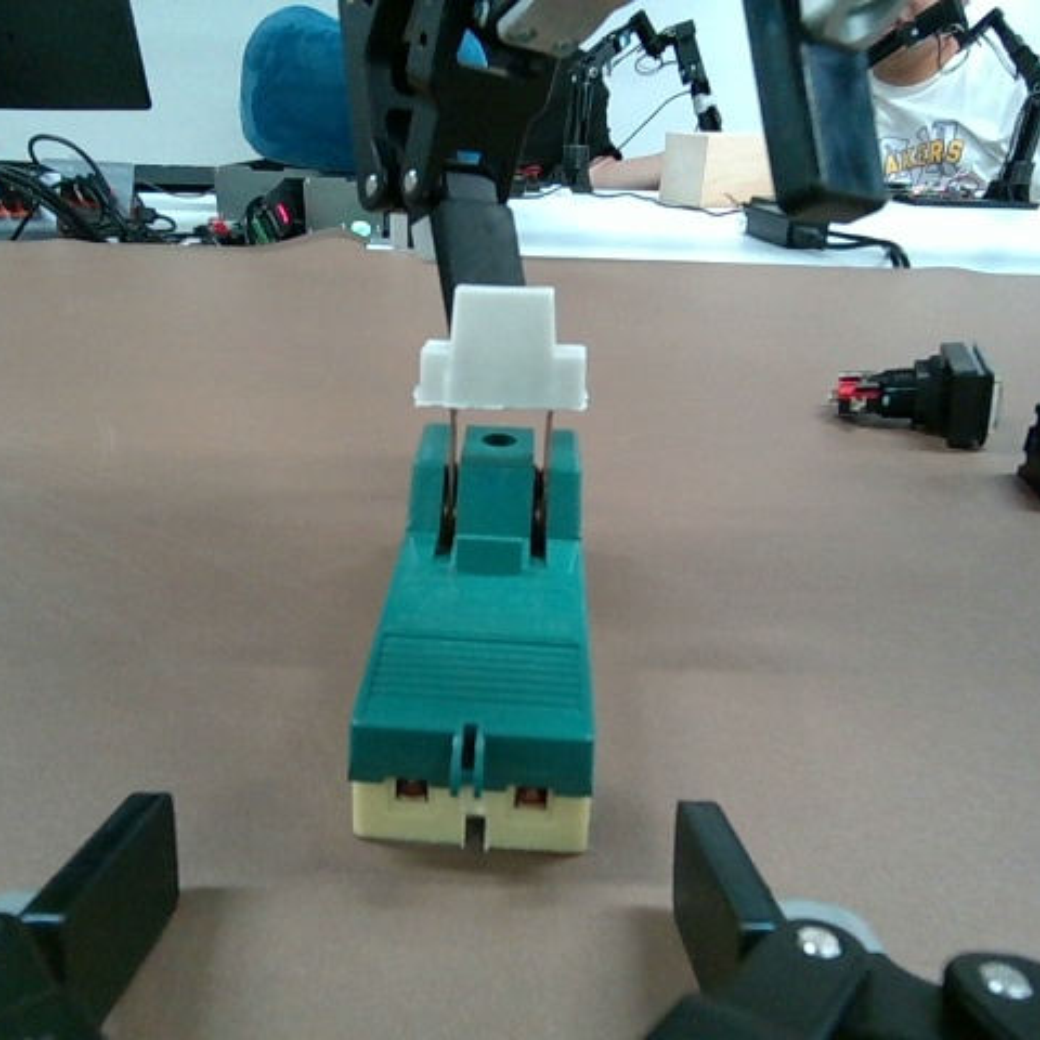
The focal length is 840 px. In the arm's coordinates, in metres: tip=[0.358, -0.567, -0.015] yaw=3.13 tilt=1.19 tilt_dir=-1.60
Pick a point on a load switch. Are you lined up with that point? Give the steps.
Load switch: pixel (477, 651)
Where the gripper would land, going straight down: (428, 847)
Offset right in the image ≈ 0.009 m
Offset up in the image ≈ 0.019 m
Image right, in the arm's axes = (cos(yaw), sin(yaw)) = (cos(3.13), sin(3.13)) = (-1.000, 0.012)
Image up, in the arm's axes = (-sin(yaw), cos(yaw)) = (-0.012, -1.000)
Move = offset right × image right + offset up × image up = 0.009 × (-1.000, 0.012) + 0.019 × (-0.012, -1.000) = (-0.009, -0.019) m
Goal = tip + move = (0.358, -0.567) + (-0.009, -0.019) = (0.349, -0.586) m
Distance to move = √((-0.009)² + (-0.019)²) = 0.021 m
Lined up (within 0.02 m)? 0.021 ≥ 0.02, so no
